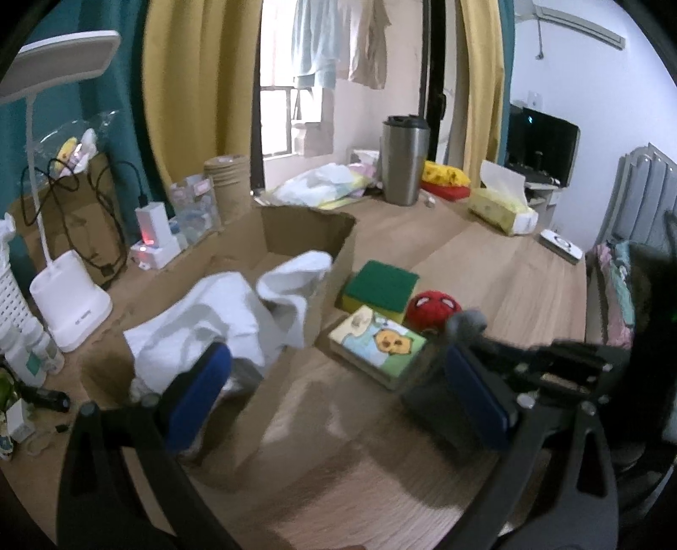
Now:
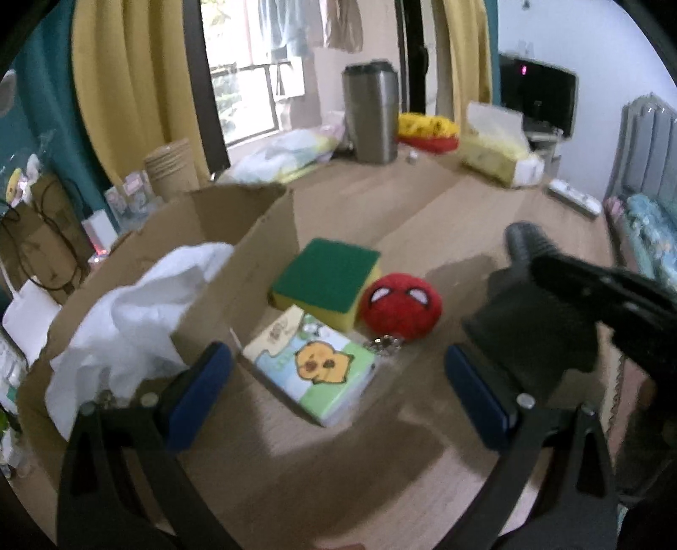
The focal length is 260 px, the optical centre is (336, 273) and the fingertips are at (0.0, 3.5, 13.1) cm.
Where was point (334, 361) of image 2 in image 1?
[401, 341]
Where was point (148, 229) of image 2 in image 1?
[227, 231]
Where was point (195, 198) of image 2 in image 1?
[264, 212]
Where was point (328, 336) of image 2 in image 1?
[394, 326]
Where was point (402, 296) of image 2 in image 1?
[438, 303]
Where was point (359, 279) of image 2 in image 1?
[407, 291]
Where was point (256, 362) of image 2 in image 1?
[342, 342]
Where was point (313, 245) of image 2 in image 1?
[370, 265]
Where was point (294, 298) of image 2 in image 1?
[362, 300]
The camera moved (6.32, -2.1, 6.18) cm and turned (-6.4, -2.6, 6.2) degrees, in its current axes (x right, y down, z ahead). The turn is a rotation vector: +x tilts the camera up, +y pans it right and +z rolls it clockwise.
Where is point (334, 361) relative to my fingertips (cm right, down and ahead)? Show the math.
In image 1: (401, 341)
Lens distortion: small
With the camera's turn undone = (401, 341) rotated by (6.4, 2.6, -6.2) degrees = (418, 304)
Shift in x = 418 - 334 = 84 px
Pixels from centre = 418 - 336 = 82 px
Depth = (focal length × move right - pixels from centre × move ahead) / shift = (260 × 6.32 - 82 × 6.18) / 84 = (1643.2 - 506.76) / 84 = 1136.44 / 84 = 13.5 cm
Right of the camera ≈ -0.1 cm
Down from the camera ≈ 4.8 cm
Offset = (right, down, depth) - fingertips = (-0.1, 4.8, 13.5) - (0.0, 3.5, 13.1) = (-0.1, 1.3, 0.4) cm
Between the fingers? maybe
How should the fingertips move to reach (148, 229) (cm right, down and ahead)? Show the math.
In image 1: (227, 231)
Lens distortion: too large to triangulate
Estimated depth ≈ 19.7 cm
Right of the camera ≈ -17.9 cm
Down from the camera ≈ -4.2 cm
Offset = (right, down, depth) - fingertips = (-17.9, -4.2, 19.7) - (0.0, 3.5, 13.1) = (-17.9, -7.7, 6.6) cm
Between the fingers? no
